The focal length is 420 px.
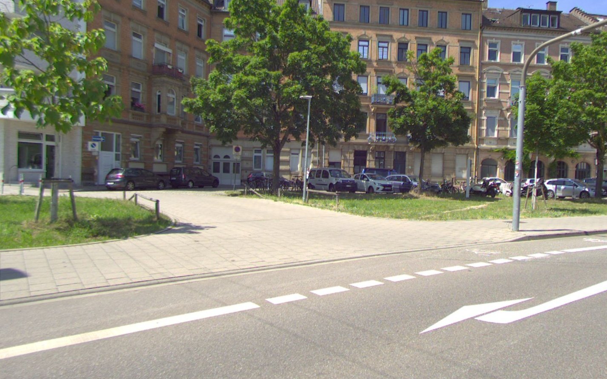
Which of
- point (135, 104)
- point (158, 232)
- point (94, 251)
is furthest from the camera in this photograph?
point (135, 104)

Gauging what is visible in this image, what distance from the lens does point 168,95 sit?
34065mm

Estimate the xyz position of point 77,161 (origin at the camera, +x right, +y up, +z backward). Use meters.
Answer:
(-14.55, 1.76, -28.28)

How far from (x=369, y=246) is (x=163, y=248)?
425 cm

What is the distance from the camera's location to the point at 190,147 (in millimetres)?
38145

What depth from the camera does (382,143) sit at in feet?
134

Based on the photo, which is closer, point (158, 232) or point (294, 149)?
point (158, 232)

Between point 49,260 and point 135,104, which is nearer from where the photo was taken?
point 49,260

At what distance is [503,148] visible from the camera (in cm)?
4143

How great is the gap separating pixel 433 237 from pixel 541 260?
297 centimetres

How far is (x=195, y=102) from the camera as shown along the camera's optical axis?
23536mm

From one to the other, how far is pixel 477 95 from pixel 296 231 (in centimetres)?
3676

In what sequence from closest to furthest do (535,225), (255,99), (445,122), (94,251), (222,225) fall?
(94,251) < (222,225) < (535,225) < (255,99) < (445,122)

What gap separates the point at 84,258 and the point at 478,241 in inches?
348

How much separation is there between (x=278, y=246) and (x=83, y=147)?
24456mm

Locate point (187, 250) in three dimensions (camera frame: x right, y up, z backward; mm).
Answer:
(-2163, -1105, -8156)

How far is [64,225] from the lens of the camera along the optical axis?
10.00 m

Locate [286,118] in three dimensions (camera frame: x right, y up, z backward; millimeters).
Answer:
(-1034, 4434, -27396)

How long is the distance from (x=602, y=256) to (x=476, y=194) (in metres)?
19.2

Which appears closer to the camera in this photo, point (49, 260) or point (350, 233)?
point (49, 260)

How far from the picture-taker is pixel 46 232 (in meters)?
9.13

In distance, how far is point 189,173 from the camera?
1294 inches

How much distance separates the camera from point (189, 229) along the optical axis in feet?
34.6
